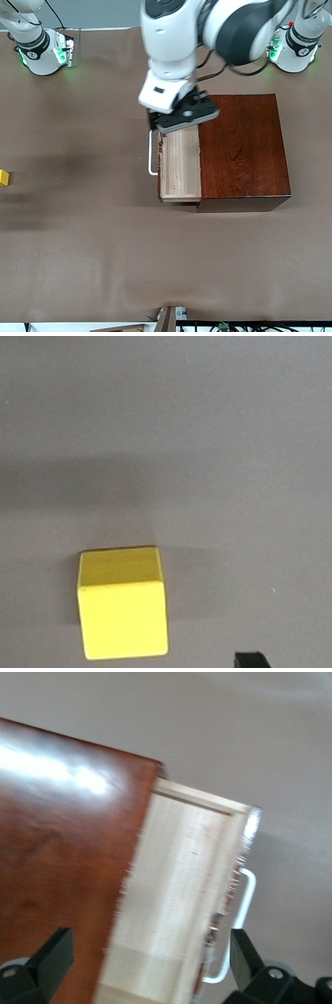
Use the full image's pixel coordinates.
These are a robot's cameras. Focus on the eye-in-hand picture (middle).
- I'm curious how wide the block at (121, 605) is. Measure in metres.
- 0.050 metres
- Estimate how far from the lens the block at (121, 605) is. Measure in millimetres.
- 331 millimetres
